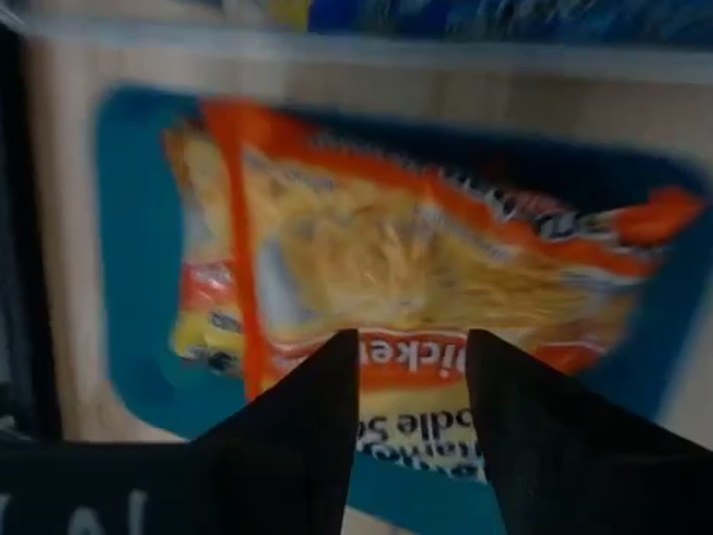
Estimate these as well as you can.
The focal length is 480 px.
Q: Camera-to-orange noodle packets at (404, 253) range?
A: 11.5 cm.
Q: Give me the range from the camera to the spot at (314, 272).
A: 12.6 cm.
